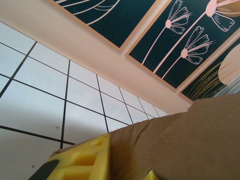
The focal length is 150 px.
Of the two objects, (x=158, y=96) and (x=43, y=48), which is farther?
(x=158, y=96)

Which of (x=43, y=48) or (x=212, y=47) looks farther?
(x=212, y=47)

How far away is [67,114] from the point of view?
27.9 centimetres

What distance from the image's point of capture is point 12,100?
0.22 meters

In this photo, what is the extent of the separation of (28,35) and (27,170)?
1.222 feet

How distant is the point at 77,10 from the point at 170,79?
45.5cm

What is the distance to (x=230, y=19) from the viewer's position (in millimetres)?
551

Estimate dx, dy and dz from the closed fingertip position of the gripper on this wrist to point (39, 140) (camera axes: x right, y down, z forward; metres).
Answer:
(-0.112, 0.035, 0.111)

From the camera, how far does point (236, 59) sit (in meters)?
0.68

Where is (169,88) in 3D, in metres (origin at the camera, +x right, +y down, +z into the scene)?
(0.235, -0.013, 0.686)

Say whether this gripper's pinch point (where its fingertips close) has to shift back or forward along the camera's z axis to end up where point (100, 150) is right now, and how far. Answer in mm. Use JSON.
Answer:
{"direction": "back", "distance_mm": 20}

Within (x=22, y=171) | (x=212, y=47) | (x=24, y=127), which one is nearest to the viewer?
(x=22, y=171)

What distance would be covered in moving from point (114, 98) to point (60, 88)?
0.18 meters

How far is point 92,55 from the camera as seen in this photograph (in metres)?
0.51

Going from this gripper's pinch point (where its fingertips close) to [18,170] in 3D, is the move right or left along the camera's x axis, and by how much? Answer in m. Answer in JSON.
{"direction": "left", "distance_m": 0.114}

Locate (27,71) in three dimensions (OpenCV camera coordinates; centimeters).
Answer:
(-18.3, -4.0, 29.5)

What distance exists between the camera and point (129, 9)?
454 millimetres

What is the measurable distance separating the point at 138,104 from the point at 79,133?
0.33m

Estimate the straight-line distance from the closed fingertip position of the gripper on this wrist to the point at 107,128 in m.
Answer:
0.24

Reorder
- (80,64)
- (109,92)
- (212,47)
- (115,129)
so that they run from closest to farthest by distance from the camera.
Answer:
(115,129) → (109,92) → (80,64) → (212,47)

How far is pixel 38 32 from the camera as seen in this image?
0.43 meters

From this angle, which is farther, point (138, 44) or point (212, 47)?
point (212, 47)

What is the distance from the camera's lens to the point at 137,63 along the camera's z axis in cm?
56.9

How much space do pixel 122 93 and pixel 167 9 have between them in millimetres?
316

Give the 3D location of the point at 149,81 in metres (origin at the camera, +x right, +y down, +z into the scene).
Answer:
(0.127, -0.040, 0.634)

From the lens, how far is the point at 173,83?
67.4 centimetres

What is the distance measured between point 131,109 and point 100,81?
0.454 ft
